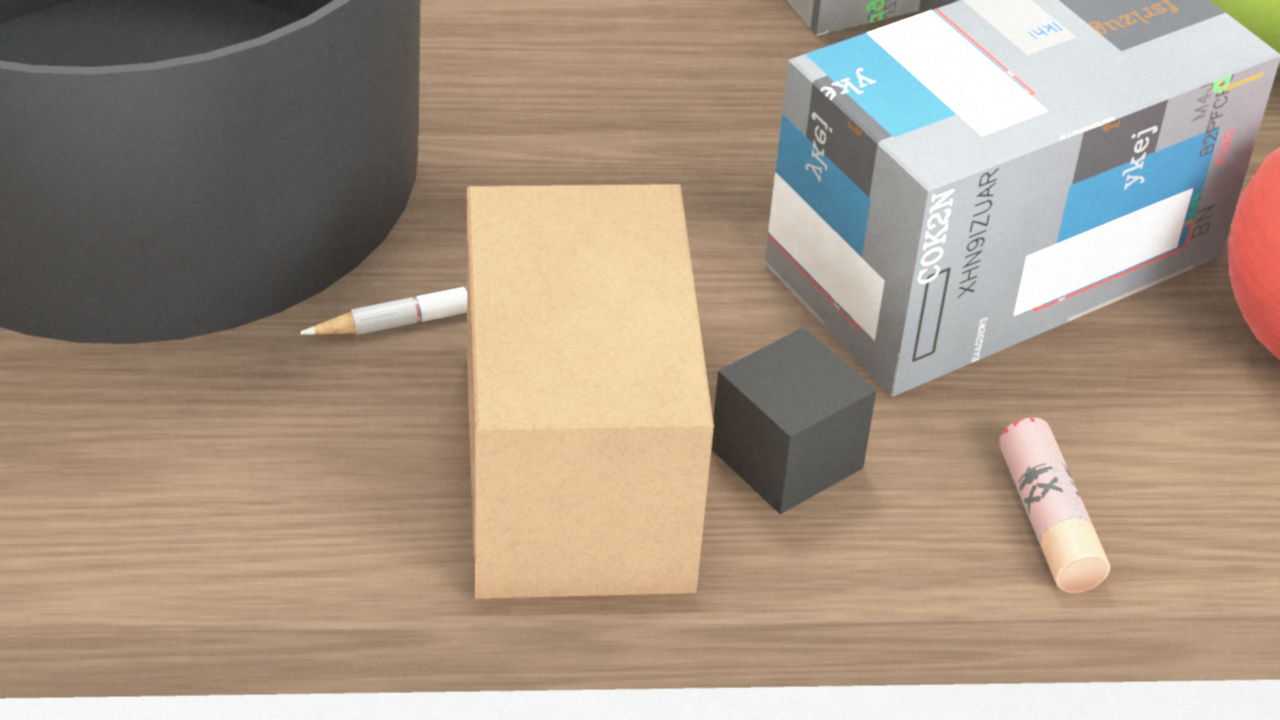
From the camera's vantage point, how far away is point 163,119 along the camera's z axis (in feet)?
1.966

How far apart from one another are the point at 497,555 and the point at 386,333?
4.09 inches

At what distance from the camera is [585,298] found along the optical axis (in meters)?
0.583

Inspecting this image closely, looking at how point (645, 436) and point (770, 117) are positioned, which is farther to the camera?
point (770, 117)

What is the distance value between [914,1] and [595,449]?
11.12 inches

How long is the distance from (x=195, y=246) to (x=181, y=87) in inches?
2.14

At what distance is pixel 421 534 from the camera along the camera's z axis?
0.607m

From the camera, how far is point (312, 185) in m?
0.642

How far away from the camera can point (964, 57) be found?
641 millimetres

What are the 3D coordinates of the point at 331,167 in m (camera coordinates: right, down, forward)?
(-0.084, -0.053, 0.644)

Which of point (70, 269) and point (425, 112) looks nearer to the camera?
point (70, 269)

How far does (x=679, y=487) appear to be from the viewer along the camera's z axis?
1.866 ft

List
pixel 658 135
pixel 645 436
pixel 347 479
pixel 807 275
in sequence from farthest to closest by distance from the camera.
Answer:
pixel 658 135, pixel 807 275, pixel 347 479, pixel 645 436

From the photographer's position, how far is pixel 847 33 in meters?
0.775

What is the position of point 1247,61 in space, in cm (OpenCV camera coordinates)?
(16.7, -8.2, 64.6)

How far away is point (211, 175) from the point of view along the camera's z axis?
618 millimetres

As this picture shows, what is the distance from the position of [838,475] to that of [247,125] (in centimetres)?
18.1
